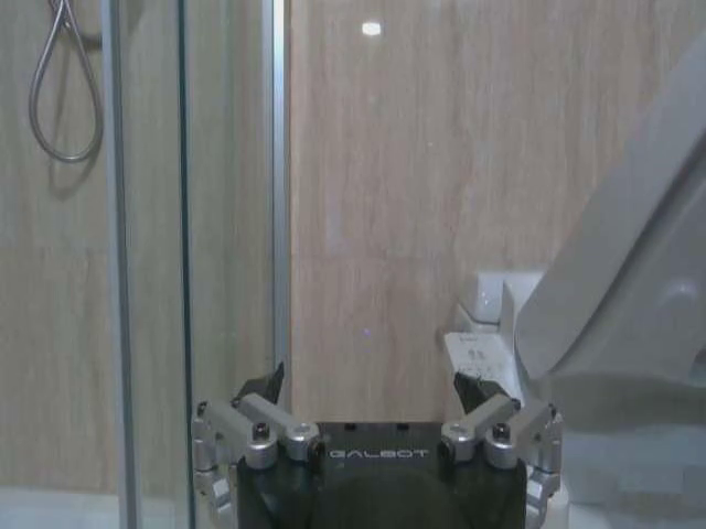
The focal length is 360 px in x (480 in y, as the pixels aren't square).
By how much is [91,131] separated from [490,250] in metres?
0.902

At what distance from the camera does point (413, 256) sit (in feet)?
2.418

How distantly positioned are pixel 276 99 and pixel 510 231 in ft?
1.737

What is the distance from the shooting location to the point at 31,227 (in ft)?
2.719

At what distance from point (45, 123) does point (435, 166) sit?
2.858 feet

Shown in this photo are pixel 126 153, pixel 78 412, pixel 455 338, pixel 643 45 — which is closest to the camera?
pixel 126 153

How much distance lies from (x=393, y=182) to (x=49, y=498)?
0.978 metres

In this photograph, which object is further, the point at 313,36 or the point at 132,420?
the point at 313,36

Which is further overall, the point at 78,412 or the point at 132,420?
the point at 78,412

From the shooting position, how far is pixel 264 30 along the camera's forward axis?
0.732 m

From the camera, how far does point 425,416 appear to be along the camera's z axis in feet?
2.425

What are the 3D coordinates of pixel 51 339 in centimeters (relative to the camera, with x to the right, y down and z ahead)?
(-71.2, 12.5, 83.8)

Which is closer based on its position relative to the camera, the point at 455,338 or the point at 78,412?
the point at 455,338

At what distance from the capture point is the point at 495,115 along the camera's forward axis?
0.735 m

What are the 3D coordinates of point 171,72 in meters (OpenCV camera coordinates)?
(-0.183, -0.150, 0.359)

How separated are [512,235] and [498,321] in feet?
0.716

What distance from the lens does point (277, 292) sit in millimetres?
745

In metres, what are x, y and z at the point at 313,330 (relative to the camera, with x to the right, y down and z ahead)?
(-0.082, 0.095, 0.746)

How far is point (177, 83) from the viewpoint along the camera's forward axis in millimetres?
365

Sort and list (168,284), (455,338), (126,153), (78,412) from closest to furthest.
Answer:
(126,153) < (168,284) < (455,338) < (78,412)

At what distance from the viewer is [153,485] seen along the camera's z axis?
383 mm

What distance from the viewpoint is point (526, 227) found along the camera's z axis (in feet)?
2.421

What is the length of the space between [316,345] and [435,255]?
28.5 cm
